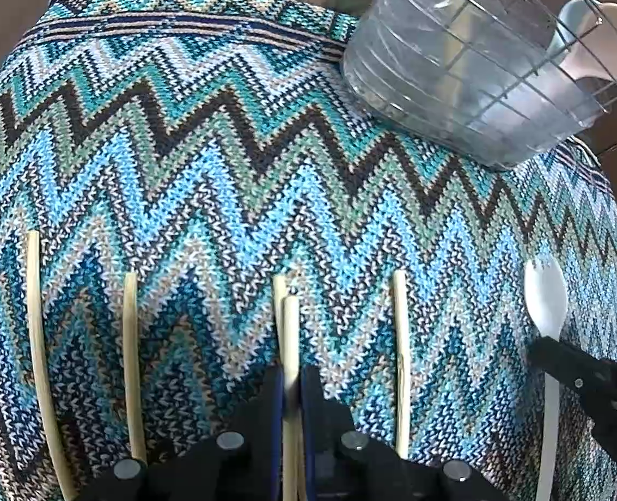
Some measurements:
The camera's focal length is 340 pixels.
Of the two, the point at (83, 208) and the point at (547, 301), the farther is the point at (547, 301).
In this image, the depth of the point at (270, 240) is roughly 14 cm.
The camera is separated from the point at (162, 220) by 13 cm.
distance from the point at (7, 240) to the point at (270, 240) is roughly 12 cm
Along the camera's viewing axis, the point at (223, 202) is 14 cm out.
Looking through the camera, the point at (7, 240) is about 10 cm away.
